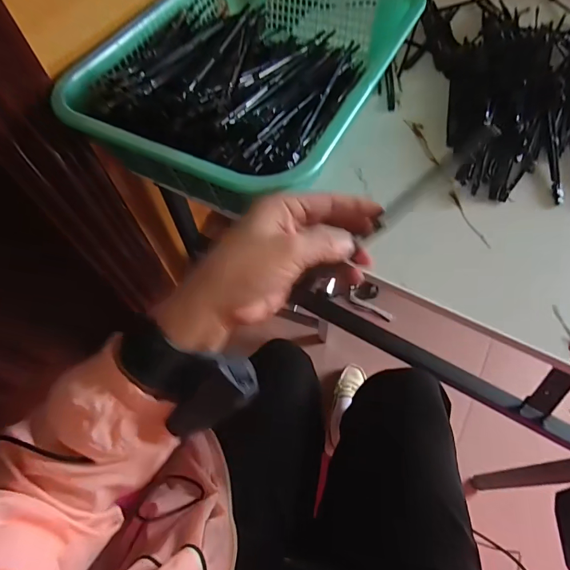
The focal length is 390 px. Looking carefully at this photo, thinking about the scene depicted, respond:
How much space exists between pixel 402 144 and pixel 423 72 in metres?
0.14

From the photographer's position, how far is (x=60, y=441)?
251 millimetres

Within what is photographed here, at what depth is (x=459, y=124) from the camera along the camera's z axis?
0.47 meters

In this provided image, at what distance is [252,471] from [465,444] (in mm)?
728

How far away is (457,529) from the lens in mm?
453

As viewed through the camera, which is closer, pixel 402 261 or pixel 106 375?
pixel 106 375

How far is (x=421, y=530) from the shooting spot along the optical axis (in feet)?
1.43

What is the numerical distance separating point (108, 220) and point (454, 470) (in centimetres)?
58.4

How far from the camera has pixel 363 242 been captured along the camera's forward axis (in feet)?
0.93

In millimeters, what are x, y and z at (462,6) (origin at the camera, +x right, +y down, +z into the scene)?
(287, -449, 613)

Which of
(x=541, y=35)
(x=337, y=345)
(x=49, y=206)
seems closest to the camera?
(x=49, y=206)

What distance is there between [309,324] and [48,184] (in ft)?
2.37

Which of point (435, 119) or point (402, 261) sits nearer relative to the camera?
point (435, 119)

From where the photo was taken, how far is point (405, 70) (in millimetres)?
542

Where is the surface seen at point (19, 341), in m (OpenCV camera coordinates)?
(-0.554, 0.116, 0.807)

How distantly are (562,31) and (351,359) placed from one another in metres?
0.92

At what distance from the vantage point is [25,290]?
0.79 m

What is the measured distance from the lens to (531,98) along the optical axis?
0.47m

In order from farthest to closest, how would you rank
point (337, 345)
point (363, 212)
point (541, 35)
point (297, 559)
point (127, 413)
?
point (337, 345) → point (541, 35) → point (297, 559) → point (363, 212) → point (127, 413)

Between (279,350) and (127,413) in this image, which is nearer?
(127,413)

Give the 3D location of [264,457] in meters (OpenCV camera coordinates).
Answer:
(-0.026, 0.218, 0.494)

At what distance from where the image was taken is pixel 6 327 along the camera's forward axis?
0.77m

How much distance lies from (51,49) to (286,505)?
0.56 metres
